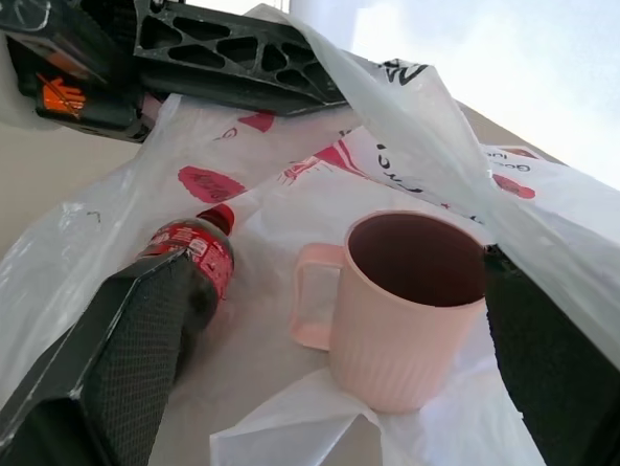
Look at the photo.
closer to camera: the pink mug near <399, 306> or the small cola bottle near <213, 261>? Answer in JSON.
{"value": "pink mug"}
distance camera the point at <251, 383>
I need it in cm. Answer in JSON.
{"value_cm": 23.1}
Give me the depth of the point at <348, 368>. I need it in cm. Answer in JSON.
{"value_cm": 21.9}
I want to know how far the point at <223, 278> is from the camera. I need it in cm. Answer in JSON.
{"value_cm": 24.8}
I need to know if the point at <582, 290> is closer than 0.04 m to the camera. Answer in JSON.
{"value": false}
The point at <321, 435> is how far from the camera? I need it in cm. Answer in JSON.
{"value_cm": 21.2}
